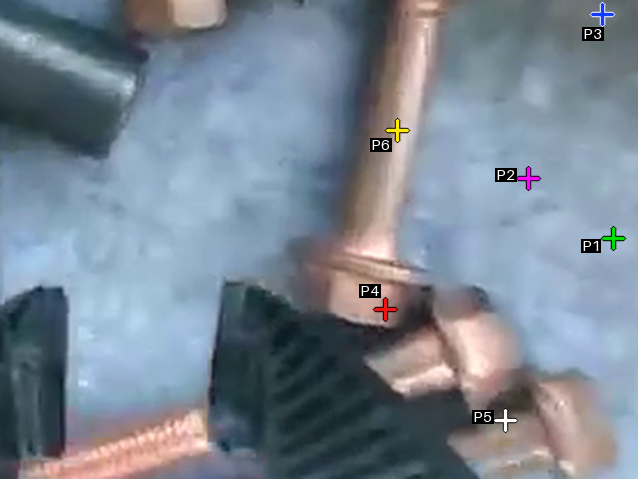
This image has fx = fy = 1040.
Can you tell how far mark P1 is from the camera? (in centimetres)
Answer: 16.8 centimeters
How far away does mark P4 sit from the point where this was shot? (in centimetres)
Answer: 15.4 centimeters
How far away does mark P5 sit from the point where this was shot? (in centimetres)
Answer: 16.1 centimeters
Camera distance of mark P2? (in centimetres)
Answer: 16.5 centimeters
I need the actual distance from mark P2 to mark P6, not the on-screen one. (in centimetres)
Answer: 2.5 centimeters
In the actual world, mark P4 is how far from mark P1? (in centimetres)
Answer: 3.9 centimeters
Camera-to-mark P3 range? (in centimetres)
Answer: 16.2 centimeters
